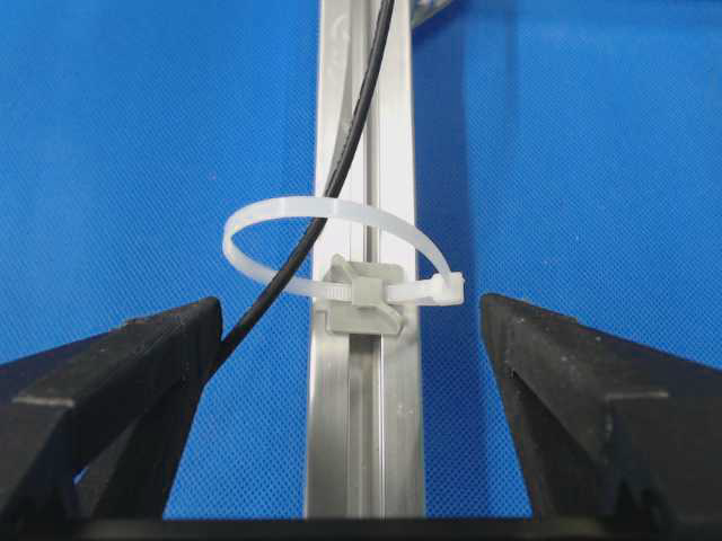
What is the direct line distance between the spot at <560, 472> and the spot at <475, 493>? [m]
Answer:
0.087 m.
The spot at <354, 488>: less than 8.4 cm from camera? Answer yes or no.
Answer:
No.
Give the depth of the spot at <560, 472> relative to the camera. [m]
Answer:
0.119 m.
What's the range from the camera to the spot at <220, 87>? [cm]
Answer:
25.5 cm.
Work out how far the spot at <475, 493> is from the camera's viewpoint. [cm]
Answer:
20.2 cm.
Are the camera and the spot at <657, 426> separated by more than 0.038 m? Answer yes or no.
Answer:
Yes.
